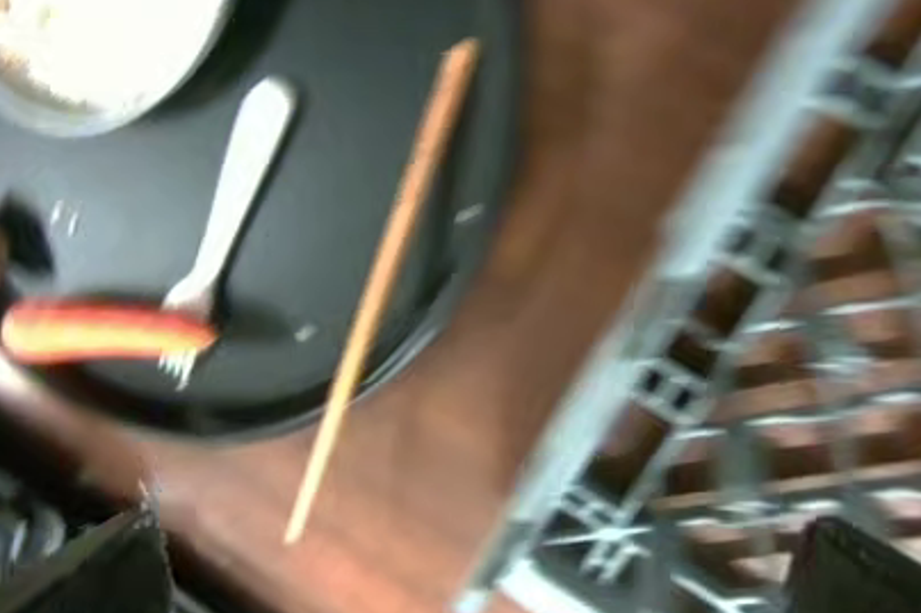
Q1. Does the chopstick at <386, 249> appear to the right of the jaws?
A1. no

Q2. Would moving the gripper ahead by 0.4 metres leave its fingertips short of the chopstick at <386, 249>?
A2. no

